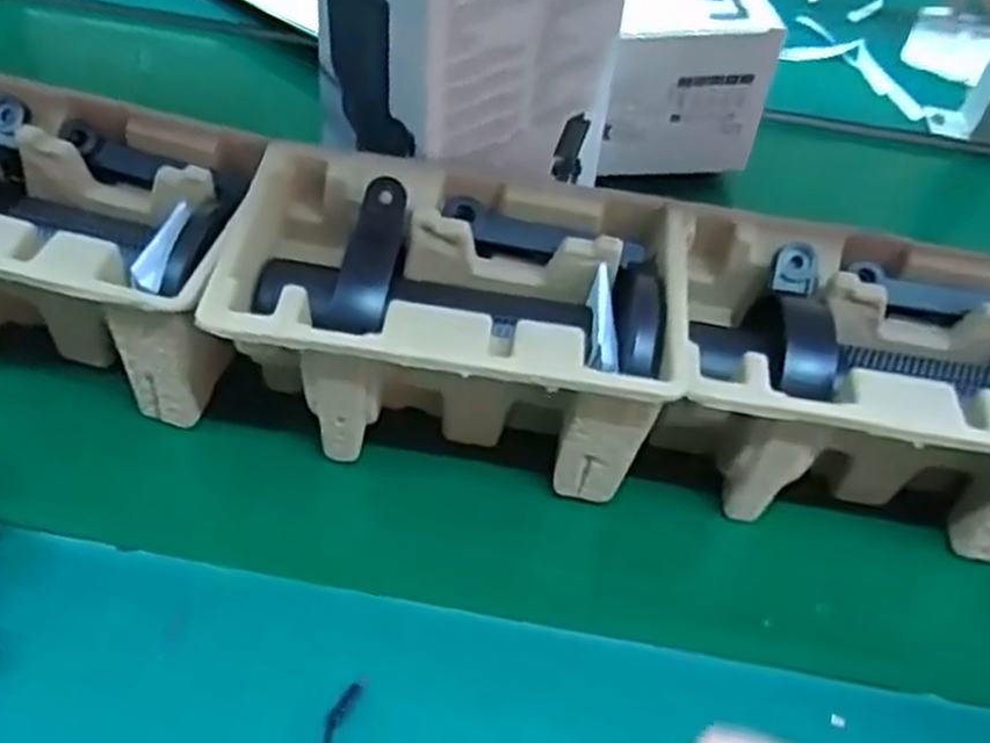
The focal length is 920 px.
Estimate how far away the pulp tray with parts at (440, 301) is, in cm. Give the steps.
Endpoints: (195, 307), (685, 384)
Physical span ≈ 27.0 cm
Span in pixels = sqrt((685 - 195)^2 + (384 - 307)^2) = 496 px
Depth = focal length * physical span / span in pixels = 920 * 27.0 / 496 = 50.1 cm
